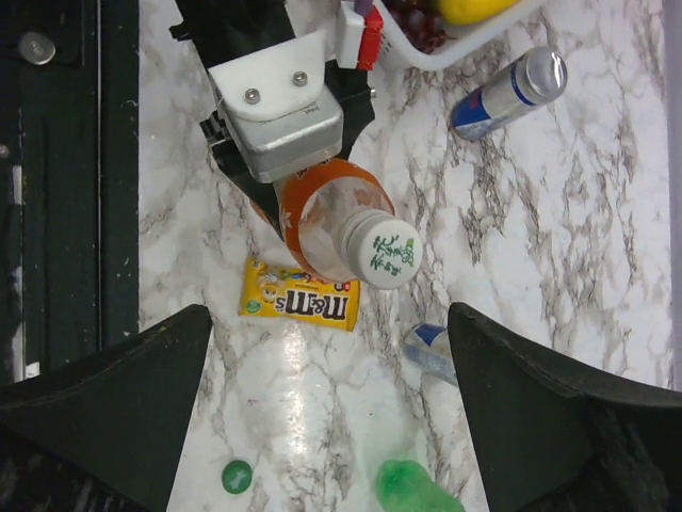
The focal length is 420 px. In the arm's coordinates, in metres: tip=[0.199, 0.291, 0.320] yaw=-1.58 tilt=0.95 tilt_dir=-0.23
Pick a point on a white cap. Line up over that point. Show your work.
White cap: pixel (379, 245)
Spot straight below the gripper: (257, 291)
Error right in the picture ≈ 0.029 m
Error up in the picture ≈ 0.025 m
Picture right, in the arm's axes = (cos(yaw), sin(yaw)) = (cos(-1.58), sin(-1.58)) = (-0.009, -1.000)
Picture up, in the arm's axes = (-sin(yaw), cos(yaw)) = (1.000, -0.009)
Move = error right * picture right + error up * picture up = 0.029 * (-0.009, -1.000) + 0.025 * (1.000, -0.009) = (0.025, -0.029) m
New position = tip + move = (0.199, 0.291) + (0.025, -0.029) = (0.224, 0.262) m
Length of the move = sqrt(0.025^2 + (-0.029)^2) = 0.038 m
Lined up before the move (within 0.02 m)? 0.038 >= 0.02, so no
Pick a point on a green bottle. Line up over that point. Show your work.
Green bottle: pixel (406, 490)
Spot straight below the gripper: (257, 291)
Error right in the picture ≈ 0.145 m
Error up in the picture ≈ -0.203 m
Picture right, in the arm's axes = (cos(yaw), sin(yaw)) = (cos(-1.58), sin(-1.58)) = (-0.009, -1.000)
Picture up, in the arm's axes = (-sin(yaw), cos(yaw)) = (1.000, -0.009)
Move = error right * picture right + error up * picture up = 0.145 * (-0.009, -1.000) + (-0.203) * (1.000, -0.009) = (-0.204, -0.143) m
New position = tip + move = (0.199, 0.291) + (-0.204, -0.143) = (-0.005, 0.148) m
Length of the move = sqrt((-0.204)^2 + (-0.143)^2) = 0.249 m
Lined up before the move (within 0.02 m)? 0.249 >= 0.02, so no
